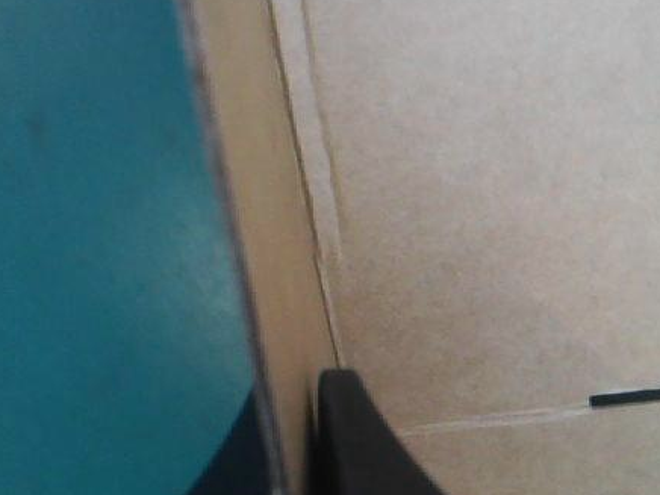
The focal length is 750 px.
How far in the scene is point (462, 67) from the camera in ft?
0.554

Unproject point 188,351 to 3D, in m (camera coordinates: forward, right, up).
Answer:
(0.204, -0.039, -0.029)

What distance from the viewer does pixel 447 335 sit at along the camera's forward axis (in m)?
0.195

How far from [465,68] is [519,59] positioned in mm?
12

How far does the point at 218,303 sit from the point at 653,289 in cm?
10.8

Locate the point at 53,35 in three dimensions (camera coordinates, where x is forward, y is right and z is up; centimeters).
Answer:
(17.7, -6.6, 5.1)

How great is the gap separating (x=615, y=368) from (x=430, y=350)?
0.149 ft

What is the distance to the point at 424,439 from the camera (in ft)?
0.678

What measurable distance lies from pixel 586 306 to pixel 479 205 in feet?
0.122

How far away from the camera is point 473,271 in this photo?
7.37 inches

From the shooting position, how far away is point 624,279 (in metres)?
0.184

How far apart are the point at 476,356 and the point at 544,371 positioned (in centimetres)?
1.7

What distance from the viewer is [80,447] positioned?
0.220m

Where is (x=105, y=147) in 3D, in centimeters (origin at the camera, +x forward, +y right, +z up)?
(18.6, -5.6, 2.5)

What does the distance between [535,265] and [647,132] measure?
3.9cm

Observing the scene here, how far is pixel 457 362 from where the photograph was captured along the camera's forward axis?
197 mm

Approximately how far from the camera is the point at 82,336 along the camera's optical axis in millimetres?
207

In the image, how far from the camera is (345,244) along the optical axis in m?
0.188
